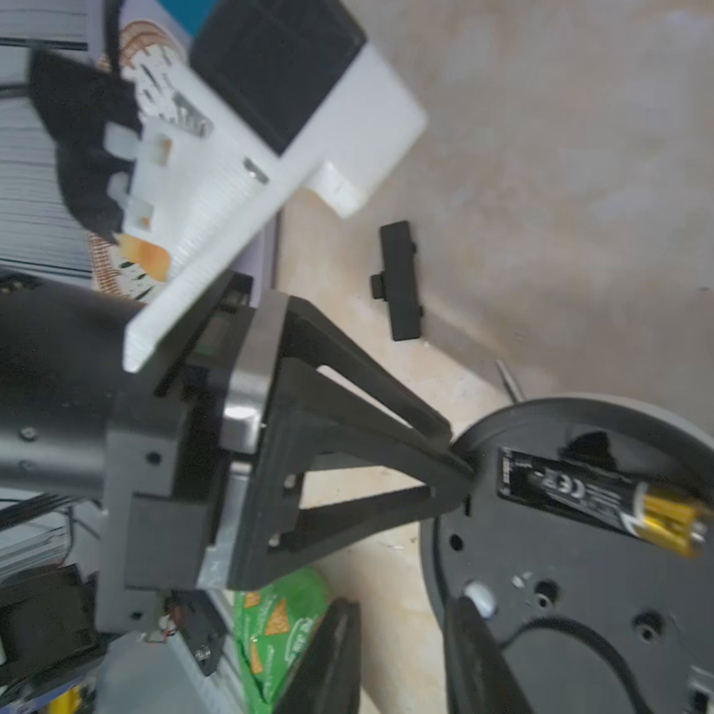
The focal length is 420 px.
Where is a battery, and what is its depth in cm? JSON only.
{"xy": [612, 500], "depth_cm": 11.8}
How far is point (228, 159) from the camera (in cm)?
9.4
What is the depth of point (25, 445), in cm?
10.0
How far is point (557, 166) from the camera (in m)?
0.167
